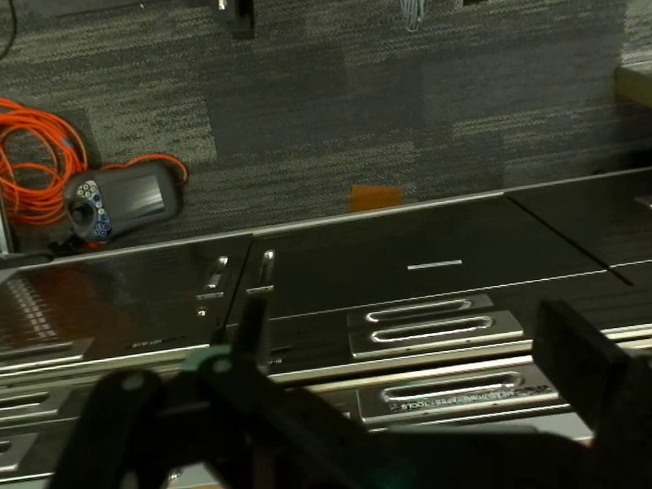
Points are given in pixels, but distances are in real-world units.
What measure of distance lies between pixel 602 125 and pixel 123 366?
1.219m

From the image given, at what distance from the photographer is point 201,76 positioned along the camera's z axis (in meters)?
1.191

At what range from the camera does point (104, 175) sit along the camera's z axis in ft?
3.939

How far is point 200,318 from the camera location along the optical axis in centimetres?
75.7

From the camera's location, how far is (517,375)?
541 millimetres

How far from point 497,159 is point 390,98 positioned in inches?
12.48

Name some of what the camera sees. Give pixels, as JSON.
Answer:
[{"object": "coiled orange cable", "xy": [8, 163]}]

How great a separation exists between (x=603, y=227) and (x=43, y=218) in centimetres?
129.3

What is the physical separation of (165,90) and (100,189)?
0.289m

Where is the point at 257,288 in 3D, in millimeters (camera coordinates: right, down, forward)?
(-118, 76, 853)

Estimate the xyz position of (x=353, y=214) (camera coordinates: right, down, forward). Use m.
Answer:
(0.067, -0.074, 1.227)

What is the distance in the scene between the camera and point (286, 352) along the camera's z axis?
2.155 feet

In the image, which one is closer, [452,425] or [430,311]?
[452,425]

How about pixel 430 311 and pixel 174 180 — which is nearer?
pixel 430 311

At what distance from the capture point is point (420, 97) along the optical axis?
4.014ft

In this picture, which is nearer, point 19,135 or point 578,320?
point 578,320

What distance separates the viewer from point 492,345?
601 mm

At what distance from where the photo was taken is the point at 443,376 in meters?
0.559
